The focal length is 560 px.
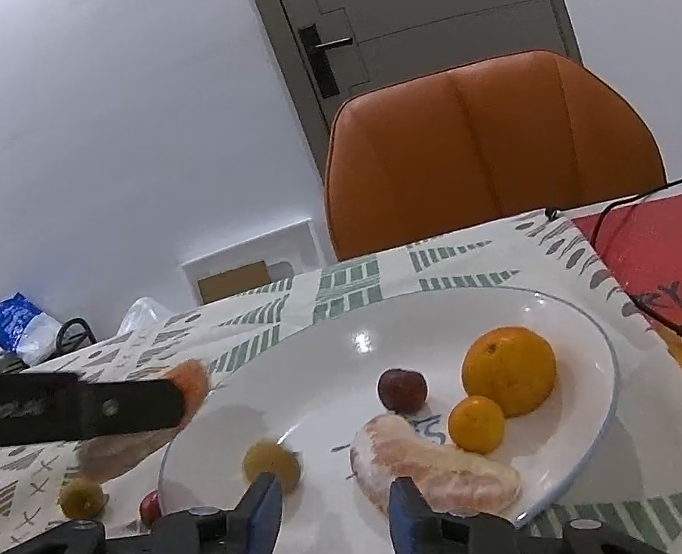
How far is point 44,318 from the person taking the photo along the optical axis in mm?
1893

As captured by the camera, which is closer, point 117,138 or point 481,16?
point 481,16

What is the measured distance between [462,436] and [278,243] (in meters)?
1.592

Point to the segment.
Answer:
(121,451)

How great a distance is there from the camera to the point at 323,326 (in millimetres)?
330

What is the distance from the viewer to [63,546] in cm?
7.3

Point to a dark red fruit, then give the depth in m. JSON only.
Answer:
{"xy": [400, 388], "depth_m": 0.269}

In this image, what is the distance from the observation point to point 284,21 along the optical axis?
1.583 m

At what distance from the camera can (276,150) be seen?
1716 mm

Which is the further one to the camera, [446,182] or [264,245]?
[264,245]

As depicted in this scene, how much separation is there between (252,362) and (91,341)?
1.854m

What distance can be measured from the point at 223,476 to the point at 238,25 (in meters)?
1.621

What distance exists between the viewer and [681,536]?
15.0 centimetres

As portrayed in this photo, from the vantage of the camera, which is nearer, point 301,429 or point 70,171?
point 301,429

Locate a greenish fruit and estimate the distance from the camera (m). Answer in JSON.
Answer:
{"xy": [82, 497], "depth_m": 0.277}

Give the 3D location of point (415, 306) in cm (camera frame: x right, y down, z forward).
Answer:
(4.3, 1.7, 32.1)

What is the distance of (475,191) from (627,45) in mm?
821

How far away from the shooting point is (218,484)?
242mm

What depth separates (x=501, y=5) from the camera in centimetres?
151.5

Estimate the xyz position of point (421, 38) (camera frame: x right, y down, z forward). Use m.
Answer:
(0.239, -0.721, 1.573)
